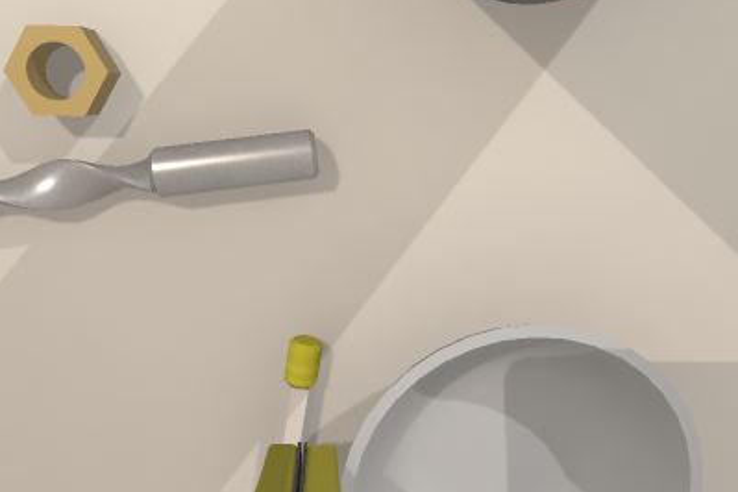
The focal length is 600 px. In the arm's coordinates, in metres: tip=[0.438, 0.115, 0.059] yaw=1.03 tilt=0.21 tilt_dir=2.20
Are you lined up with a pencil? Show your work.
Pencil: pixel (298, 391)
Spot straight below the gripper: (302, 425)
Error right in the picture ≈ -0.001 m
Error up in the picture ≈ 0.009 m
Picture right, in the arm's axes = (cos(yaw), sin(yaw)) = (cos(1.03), sin(1.03)) = (0.515, 0.857)
Picture up, in the arm's axes = (-sin(yaw), cos(yaw)) = (-0.857, 0.515)
Move = error right × picture right + error up × picture up = -0.001 × (0.515, 0.857) + 0.009 × (-0.857, 0.515) = (-0.008, 0.004) m
Goal = tip + move = (0.438, 0.115) + (-0.008, 0.004) = (0.430, 0.119) m
Distance to move = √((-0.008)² + 0.004²) = 0.009 m
Lined up (within 0.02 m)? 0.009 < 0.02, so yes
